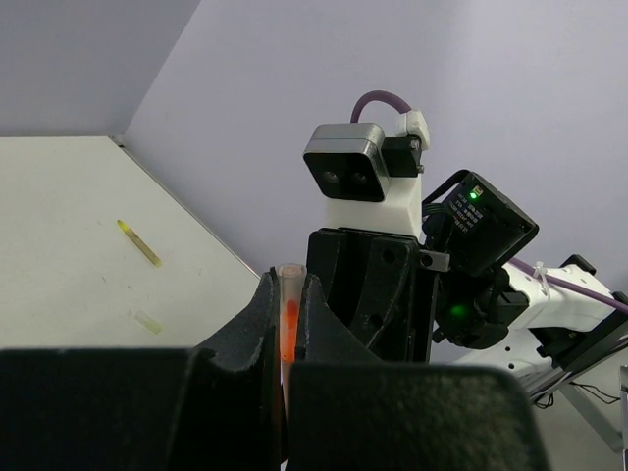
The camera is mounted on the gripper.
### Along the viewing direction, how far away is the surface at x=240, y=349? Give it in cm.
7.9 centimeters

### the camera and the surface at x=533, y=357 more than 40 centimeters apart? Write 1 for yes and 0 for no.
1

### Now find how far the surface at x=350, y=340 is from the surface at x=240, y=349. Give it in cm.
2.5 centimeters

